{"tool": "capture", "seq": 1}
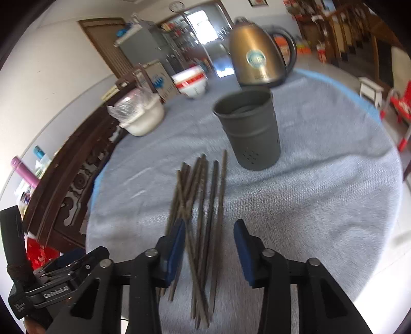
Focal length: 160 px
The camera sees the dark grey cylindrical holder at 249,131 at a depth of 17.2 cm.
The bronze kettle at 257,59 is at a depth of 30.9 cm.
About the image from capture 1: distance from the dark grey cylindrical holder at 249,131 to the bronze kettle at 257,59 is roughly 30.7 cm
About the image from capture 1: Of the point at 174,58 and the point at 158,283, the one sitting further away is the point at 174,58.
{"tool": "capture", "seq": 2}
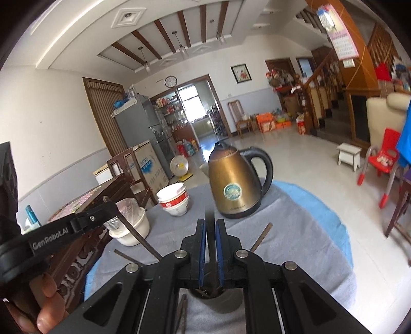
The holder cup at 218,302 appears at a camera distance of 19.7 cm.
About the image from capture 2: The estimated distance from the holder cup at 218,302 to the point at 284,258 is 18.8 cm.
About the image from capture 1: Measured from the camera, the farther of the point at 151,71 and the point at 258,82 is the point at 151,71.
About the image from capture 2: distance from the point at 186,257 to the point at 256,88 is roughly 501.3 cm
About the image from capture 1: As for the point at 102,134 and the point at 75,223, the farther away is the point at 102,134.
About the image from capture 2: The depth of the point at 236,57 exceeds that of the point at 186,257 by 345.9 cm.
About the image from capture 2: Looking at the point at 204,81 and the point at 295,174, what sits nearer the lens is the point at 295,174.
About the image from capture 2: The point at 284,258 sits 29.8 cm from the camera.
